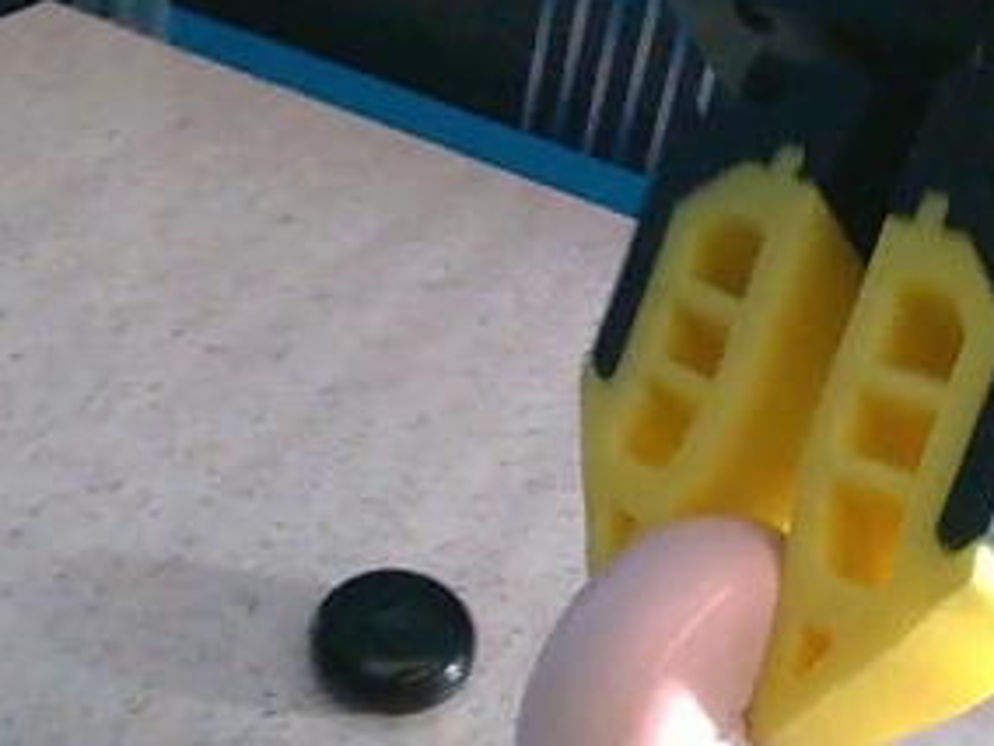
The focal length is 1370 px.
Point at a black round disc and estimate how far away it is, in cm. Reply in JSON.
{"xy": [397, 635], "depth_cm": 39.6}
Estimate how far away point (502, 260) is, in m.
0.61
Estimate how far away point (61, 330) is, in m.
0.51
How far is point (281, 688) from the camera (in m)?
0.40
